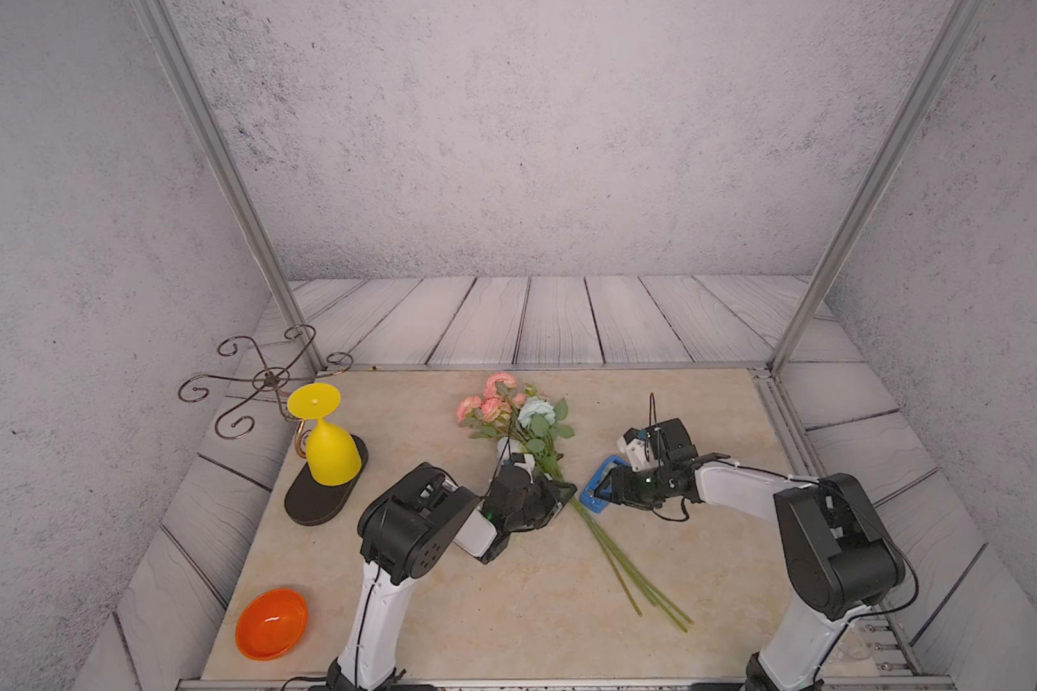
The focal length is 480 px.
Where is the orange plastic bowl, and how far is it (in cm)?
(273, 623), 81.5 cm
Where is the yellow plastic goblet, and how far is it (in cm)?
(333, 458), 78.1 cm
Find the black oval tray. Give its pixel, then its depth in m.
(297, 489), 0.992 m
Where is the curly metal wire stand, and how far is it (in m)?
(275, 379), 0.783 m
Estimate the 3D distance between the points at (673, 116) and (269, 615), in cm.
109.5
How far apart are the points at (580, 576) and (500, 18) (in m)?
0.927
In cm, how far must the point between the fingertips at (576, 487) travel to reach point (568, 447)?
11.6
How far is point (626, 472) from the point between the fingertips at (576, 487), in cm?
14.1
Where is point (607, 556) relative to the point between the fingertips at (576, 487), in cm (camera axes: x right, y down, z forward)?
5.0, 11.4, -7.7
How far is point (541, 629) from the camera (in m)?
0.830
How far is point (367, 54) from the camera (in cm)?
76.8
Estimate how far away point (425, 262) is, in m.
1.053
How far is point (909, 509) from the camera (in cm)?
85.7
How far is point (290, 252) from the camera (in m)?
1.029
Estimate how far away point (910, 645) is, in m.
0.852
